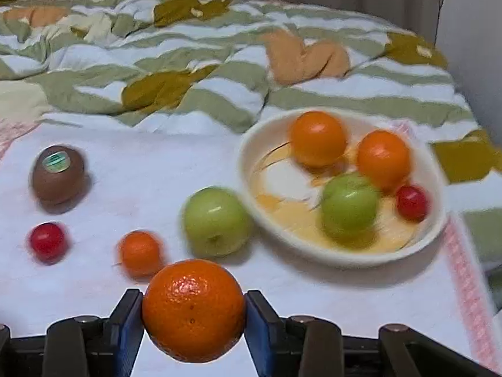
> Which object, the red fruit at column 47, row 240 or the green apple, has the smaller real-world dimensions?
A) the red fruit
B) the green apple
A
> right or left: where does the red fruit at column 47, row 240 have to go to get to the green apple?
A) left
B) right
B
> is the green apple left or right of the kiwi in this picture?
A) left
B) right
B
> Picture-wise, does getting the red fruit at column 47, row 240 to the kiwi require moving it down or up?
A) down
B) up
B
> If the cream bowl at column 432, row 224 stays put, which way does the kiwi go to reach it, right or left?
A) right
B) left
A
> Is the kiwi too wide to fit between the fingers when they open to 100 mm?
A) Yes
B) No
B
